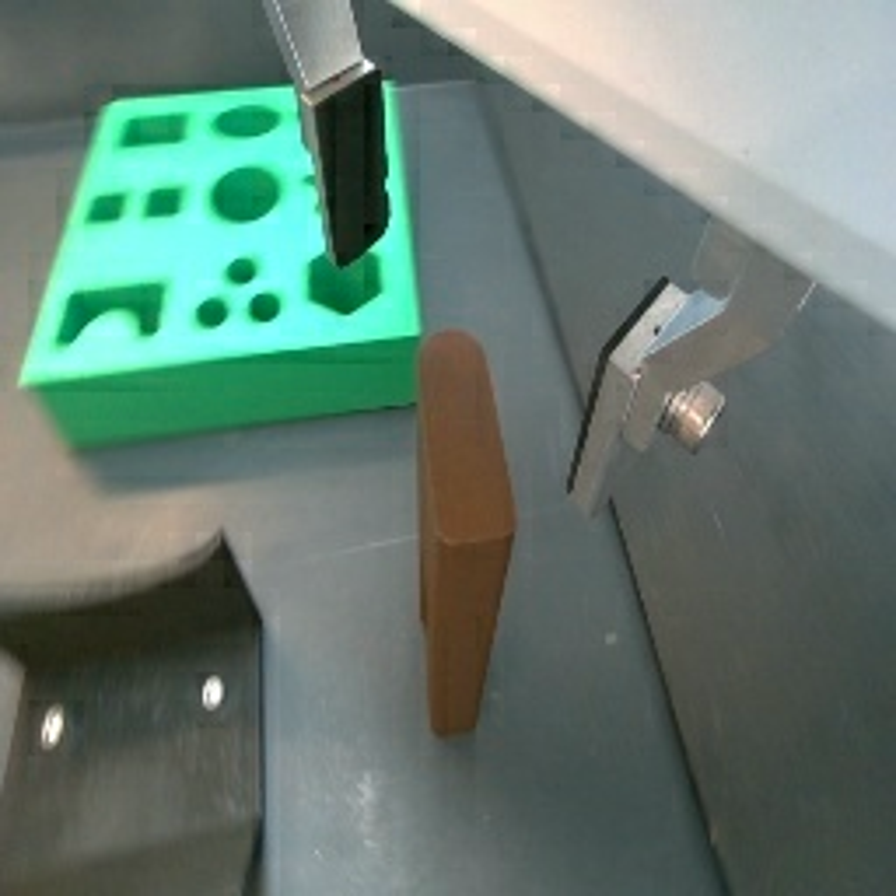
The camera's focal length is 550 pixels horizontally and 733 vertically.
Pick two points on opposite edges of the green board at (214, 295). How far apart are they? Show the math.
Real span ~ 23.0 cm
Opposite edges: (193, 97), (229, 424)
Apparent span = sqrt((229 - 193)**2 + (424 - 97)**2) = 329 px
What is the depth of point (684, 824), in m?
0.258
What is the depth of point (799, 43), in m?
0.061
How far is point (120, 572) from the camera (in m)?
0.311
